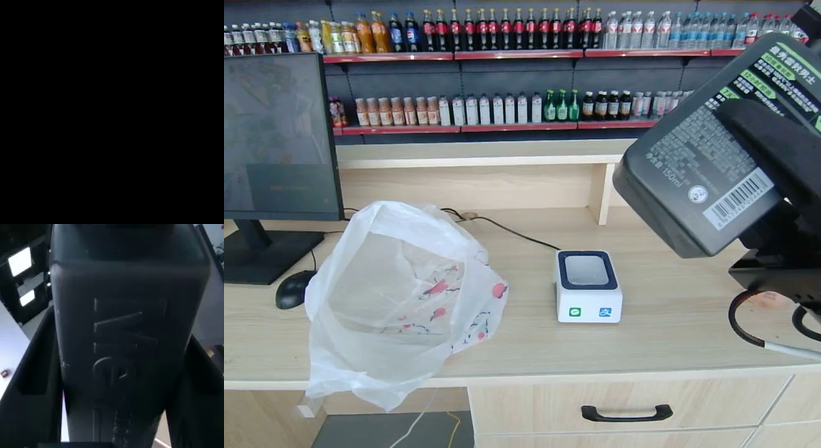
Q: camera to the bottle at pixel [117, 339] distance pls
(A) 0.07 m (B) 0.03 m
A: (A) 0.07 m
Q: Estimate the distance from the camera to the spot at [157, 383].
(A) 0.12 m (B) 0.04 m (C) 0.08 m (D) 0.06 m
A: (C) 0.08 m
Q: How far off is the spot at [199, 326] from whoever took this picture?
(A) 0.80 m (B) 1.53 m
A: (A) 0.80 m
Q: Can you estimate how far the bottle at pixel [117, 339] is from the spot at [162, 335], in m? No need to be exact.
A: 0.01 m.
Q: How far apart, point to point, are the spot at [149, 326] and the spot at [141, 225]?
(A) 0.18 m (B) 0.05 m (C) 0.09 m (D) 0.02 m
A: (D) 0.02 m
